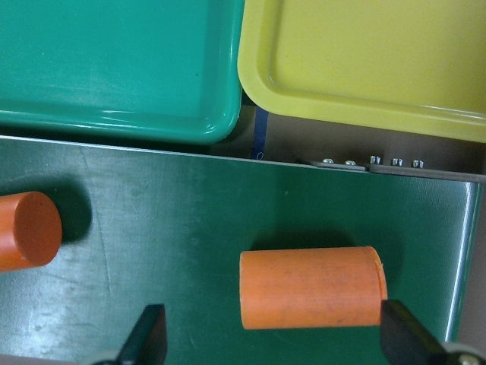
finger-to-orange cylinder at (313,287) gap ... 45 mm.
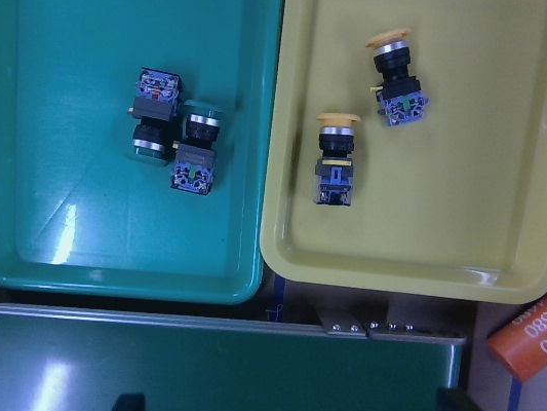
finger-to-orange cylinder gap ... 352 mm.
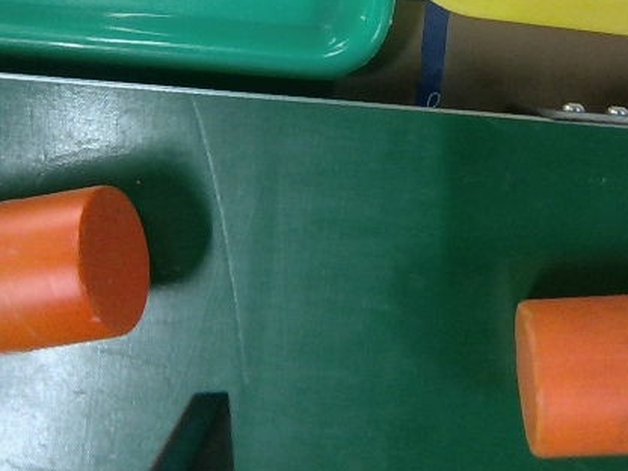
finger-to-orange cylinder at (44,270) gap ... 113 mm.
